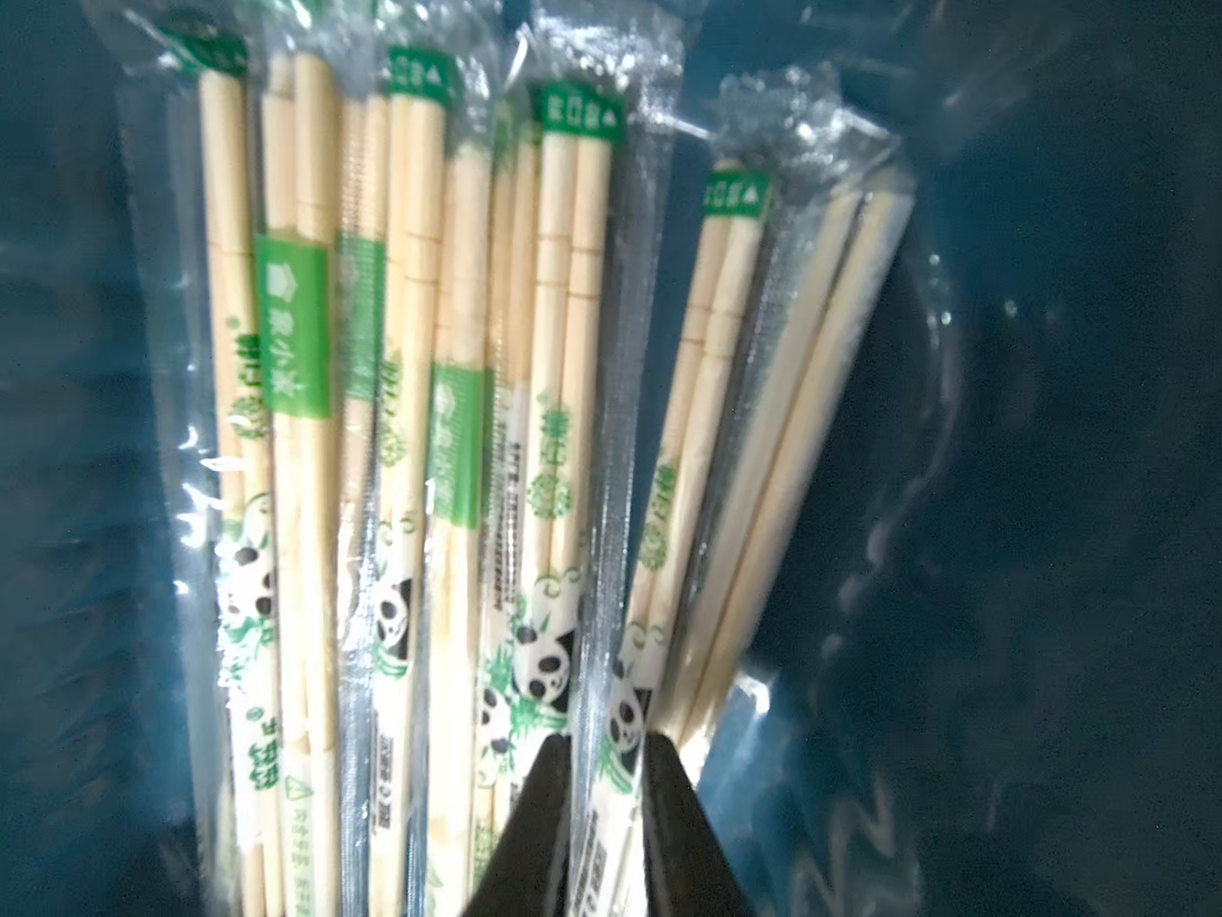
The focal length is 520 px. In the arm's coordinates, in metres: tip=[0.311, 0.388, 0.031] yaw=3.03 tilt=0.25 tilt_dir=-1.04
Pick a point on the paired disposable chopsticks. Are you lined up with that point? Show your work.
Paired disposable chopsticks: at (628, 689)
Going straight down, the gripper lands at: (610, 739)
Offset right in the image: about 0.004 m
Offset up in the image: about 0.010 m
Image right, in the arm's axes = (cos(yaw), sin(yaw)) = (cos(3.03), sin(3.03)) = (-0.994, 0.111)
Image up, in the arm's axes = (-sin(yaw), cos(yaw)) = (-0.111, -0.994)
Move = offset right * image right + offset up * image up = 0.004 * (-0.994, 0.111) + 0.010 * (-0.111, -0.994) = (-0.005, -0.009) m
Target = tip + move = (0.311, 0.388) + (-0.005, -0.009) = (0.306, 0.379) m
Length of the move = sqrt((-0.005)^2 + (-0.009)^2) = 0.010 m
Lined up (within 0.02 m)? 0.010 < 0.02, so yes
